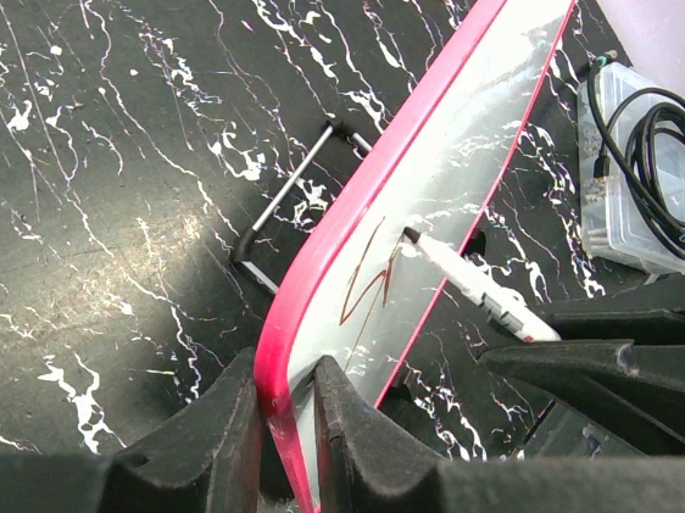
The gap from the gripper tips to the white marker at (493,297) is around 8 cm.
